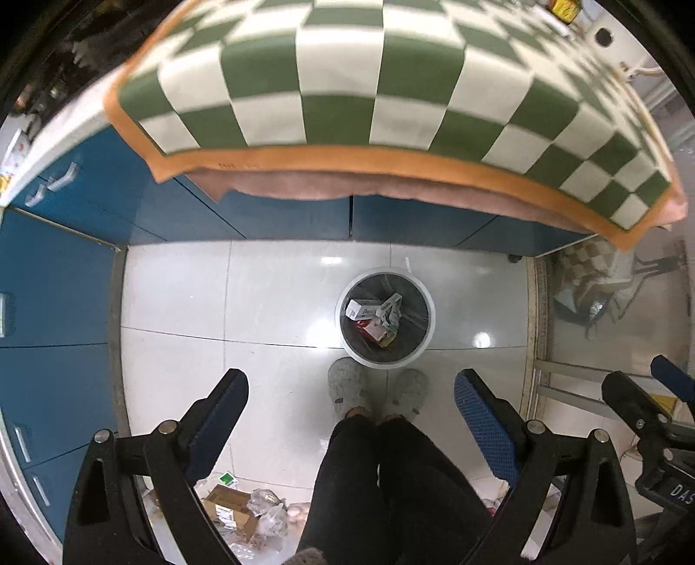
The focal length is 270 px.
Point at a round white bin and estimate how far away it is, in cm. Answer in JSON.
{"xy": [377, 283], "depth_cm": 72.9}
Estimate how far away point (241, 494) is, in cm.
80.9
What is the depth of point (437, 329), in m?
0.929
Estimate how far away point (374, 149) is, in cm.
29.9
